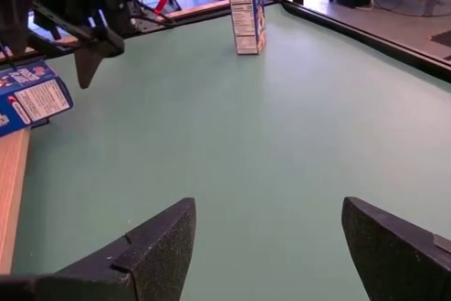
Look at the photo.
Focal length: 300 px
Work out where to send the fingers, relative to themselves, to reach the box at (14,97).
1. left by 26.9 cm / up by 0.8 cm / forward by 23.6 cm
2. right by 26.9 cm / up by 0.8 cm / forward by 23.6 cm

1. left by 26.9 cm / up by 0.8 cm / forward by 23.6 cm

